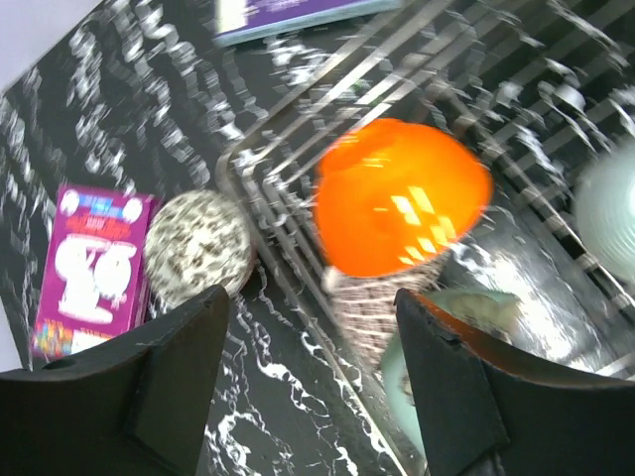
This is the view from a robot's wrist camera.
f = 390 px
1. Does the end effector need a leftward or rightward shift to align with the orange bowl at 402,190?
right
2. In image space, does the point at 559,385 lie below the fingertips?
yes
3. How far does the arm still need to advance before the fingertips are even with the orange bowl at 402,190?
7.7 cm
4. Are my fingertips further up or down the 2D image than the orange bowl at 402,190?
down
